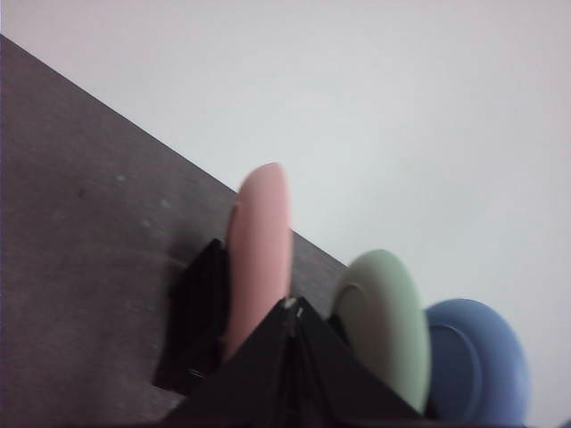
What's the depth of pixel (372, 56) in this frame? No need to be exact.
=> roughly 0.71 metres
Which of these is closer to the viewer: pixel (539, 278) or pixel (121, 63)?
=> pixel (121, 63)
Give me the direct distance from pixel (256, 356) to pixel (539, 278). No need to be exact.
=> roughly 1.18 metres
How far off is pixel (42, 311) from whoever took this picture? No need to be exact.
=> roughly 0.31 metres
